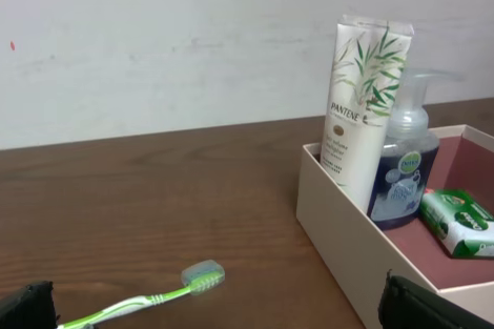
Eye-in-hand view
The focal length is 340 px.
The green toothbrush near [202, 275] is located 23.0 cm from the end effector's fingertips.
The distance from the fingertips to the box near [482, 165] is 38.1 cm.
